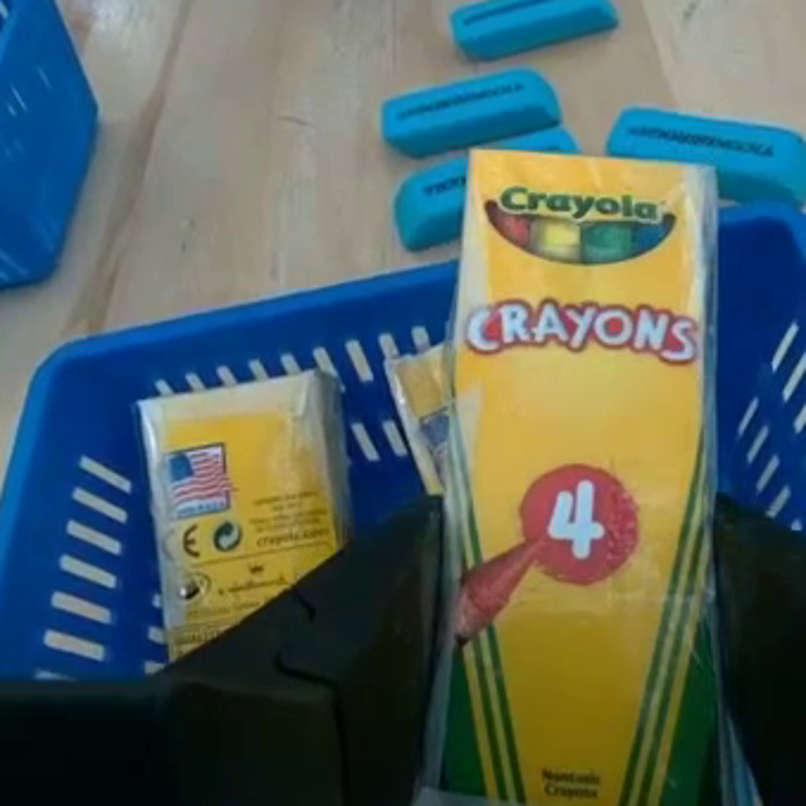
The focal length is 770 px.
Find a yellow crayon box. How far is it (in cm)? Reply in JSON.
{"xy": [241, 443], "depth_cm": 14.4}
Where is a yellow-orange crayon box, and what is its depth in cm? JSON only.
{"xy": [578, 728], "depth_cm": 8.7}
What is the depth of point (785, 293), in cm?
13.7
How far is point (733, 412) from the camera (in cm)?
16.0
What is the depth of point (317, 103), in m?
0.282
